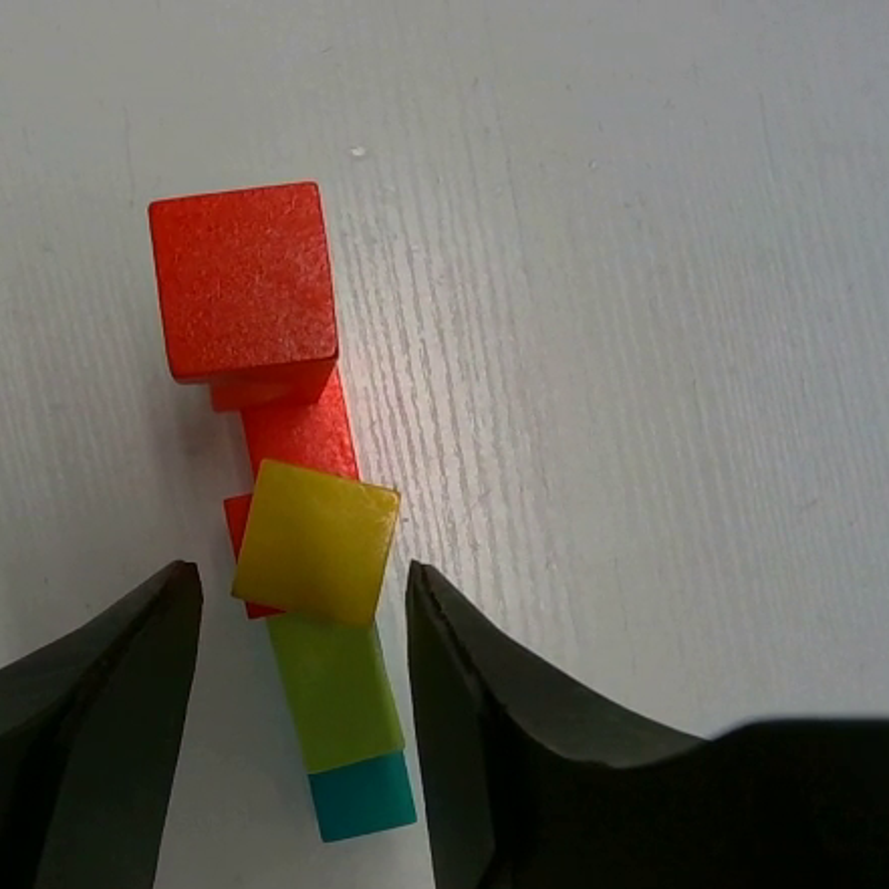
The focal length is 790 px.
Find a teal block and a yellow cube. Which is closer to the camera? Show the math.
Teal block: at (363, 797), depth ≈ 19.9 cm
Yellow cube: at (319, 533), depth ≈ 13.7 cm
Compare the depths: 13.7 < 19.9
Closer: yellow cube
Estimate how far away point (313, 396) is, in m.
0.169
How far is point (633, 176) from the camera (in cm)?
21.2
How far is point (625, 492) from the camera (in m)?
0.214
